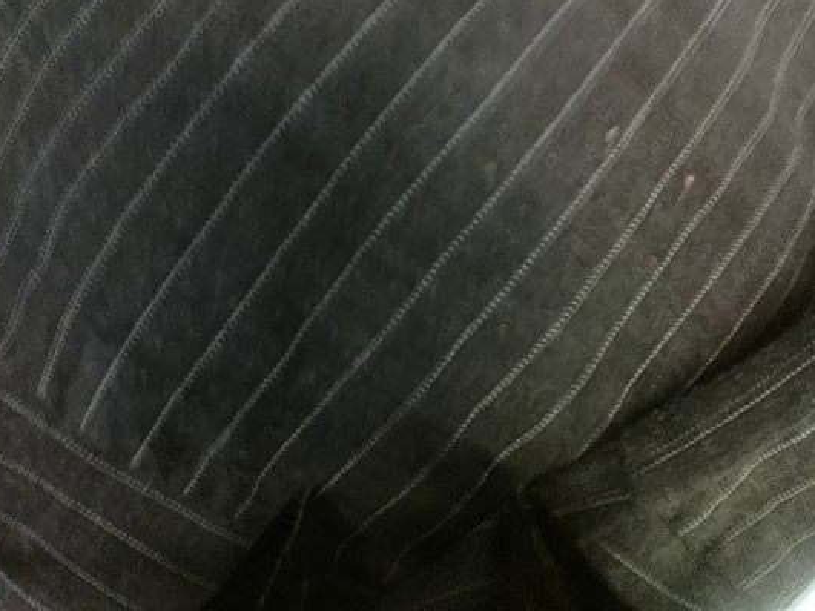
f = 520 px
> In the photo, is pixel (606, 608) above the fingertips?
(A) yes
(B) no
B
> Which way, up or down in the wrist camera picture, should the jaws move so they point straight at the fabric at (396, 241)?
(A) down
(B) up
B
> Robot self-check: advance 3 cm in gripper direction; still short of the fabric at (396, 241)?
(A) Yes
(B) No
B
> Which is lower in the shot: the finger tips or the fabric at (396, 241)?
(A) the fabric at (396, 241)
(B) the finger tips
B
